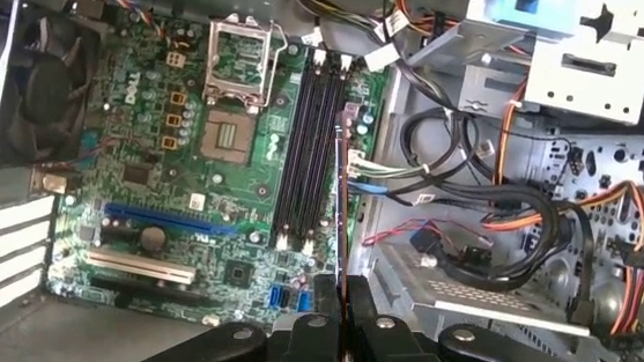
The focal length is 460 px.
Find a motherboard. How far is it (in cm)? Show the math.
Pixel: (197, 219)
Edges: (184, 319), (240, 23)
Size in pixels = √((240 - 184)² + (319 - 23)²) = 301 px
Physical size ≈ 24.5 cm
Depth = focal length · physical size / size in pixels = 460 · 24.5 / 301 = 37.4 cm
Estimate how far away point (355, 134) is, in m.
0.374
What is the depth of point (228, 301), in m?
0.378
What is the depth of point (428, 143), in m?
0.389
